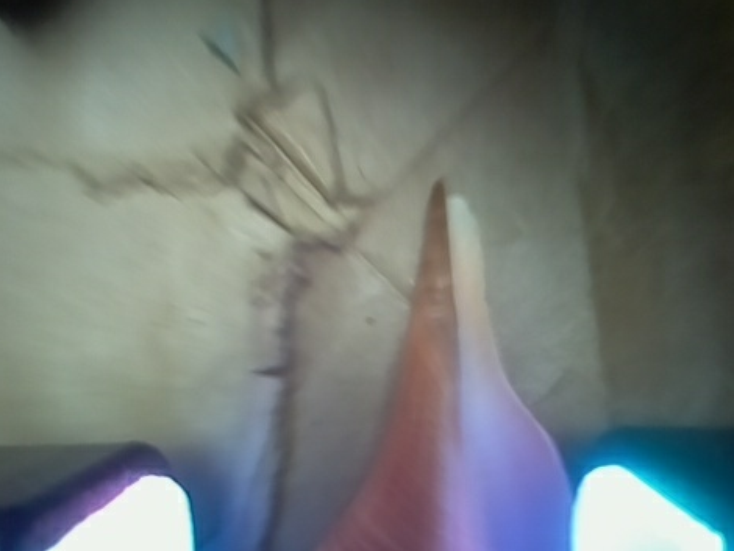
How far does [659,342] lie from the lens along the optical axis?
0.270 feet

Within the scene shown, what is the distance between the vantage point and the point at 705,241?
0.276 feet

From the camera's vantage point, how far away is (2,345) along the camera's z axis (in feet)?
0.25

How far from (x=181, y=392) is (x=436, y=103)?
0.203 feet

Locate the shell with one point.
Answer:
(439,509)

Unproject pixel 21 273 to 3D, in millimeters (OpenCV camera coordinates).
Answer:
(-55, 0, 79)

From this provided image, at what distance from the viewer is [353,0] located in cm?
8.9

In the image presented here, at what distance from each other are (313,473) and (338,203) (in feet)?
0.14

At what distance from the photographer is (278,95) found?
87mm

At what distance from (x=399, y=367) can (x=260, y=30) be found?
0.06 metres

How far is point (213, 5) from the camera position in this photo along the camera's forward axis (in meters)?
0.09

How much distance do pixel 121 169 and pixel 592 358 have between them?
3.28 inches

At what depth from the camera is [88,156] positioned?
8.4 cm

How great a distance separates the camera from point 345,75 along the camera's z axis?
0.286 feet

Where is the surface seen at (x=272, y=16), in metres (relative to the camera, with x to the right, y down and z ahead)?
(-0.016, -0.045, 0.089)
